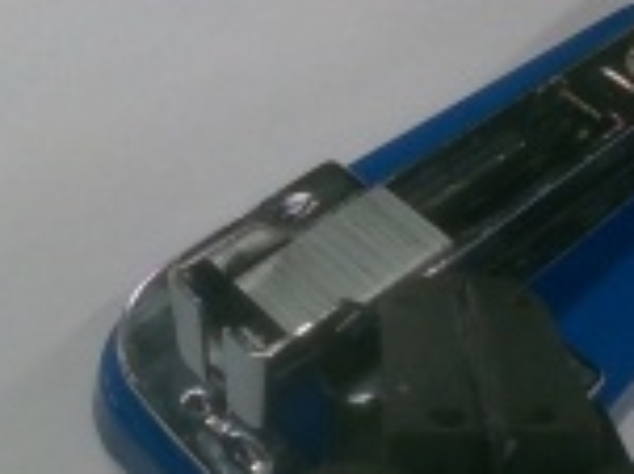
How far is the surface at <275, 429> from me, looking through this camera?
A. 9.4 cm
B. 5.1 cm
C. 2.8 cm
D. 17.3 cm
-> A.
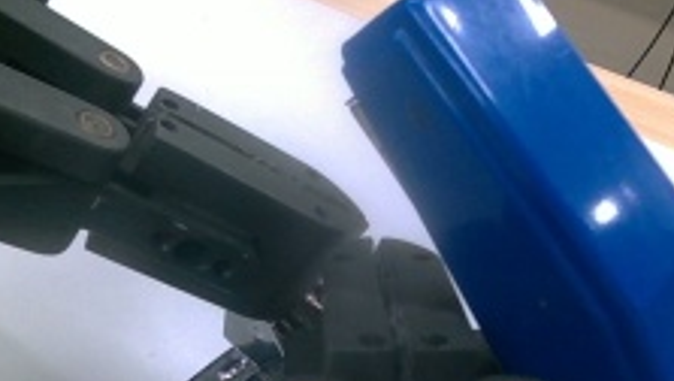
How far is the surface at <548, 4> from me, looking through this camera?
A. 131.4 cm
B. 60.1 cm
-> A.
